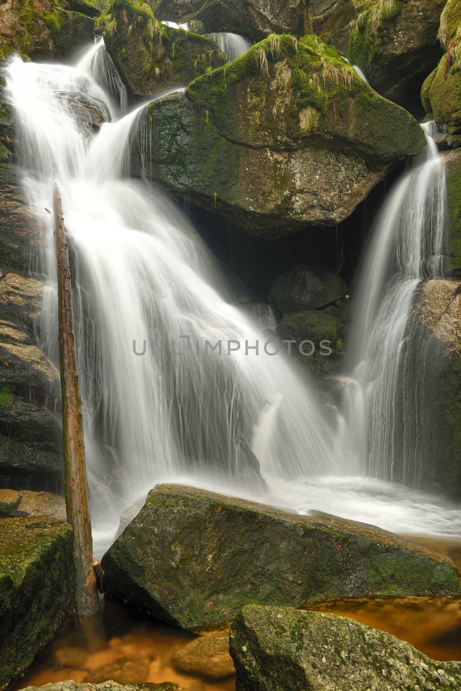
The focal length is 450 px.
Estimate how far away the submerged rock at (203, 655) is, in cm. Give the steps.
Edge pixels: (172, 659), (232, 659)
Real size ≈ 36.0 cm
Size in pixels = 232 − 172 = 60 px
Depth = focal length × real size / size in pixels = 450 × 36.0 / 60 = 270.0 cm
